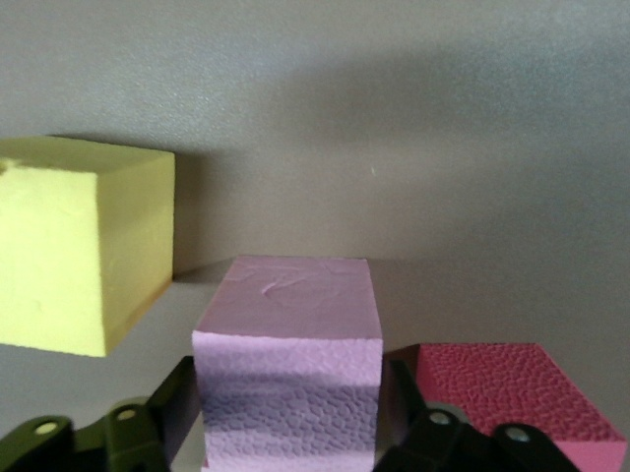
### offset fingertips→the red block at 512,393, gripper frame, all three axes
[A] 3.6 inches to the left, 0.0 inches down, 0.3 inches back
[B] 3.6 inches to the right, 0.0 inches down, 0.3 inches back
B

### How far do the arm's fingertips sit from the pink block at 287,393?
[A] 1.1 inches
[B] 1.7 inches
B

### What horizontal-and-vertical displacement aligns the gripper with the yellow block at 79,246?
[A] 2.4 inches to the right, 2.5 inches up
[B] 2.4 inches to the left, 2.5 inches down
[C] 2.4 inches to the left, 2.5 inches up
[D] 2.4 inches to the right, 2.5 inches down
C

